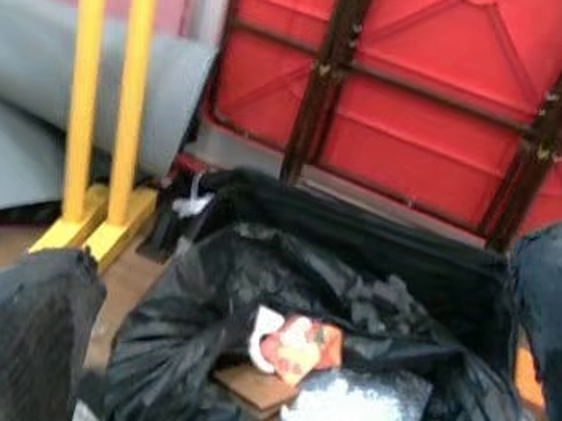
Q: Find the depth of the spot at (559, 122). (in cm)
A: 108 cm
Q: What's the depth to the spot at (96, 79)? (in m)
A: 1.08 m
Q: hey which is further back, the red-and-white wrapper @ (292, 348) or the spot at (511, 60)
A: the spot at (511, 60)
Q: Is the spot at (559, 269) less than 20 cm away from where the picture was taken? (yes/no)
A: yes
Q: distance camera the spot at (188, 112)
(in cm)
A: 117 cm
